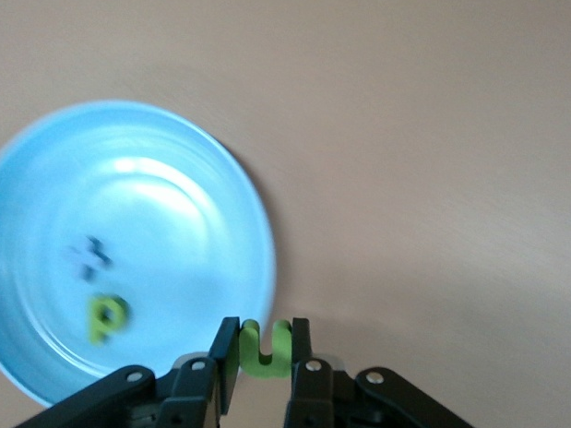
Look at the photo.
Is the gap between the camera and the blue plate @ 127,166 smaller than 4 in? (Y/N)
N.
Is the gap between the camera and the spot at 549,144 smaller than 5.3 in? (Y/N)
N.
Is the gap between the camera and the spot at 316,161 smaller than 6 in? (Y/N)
N.
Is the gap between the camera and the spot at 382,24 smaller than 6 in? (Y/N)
N.
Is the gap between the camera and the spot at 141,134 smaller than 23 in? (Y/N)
Y.
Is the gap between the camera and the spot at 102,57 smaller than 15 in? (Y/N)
Y.
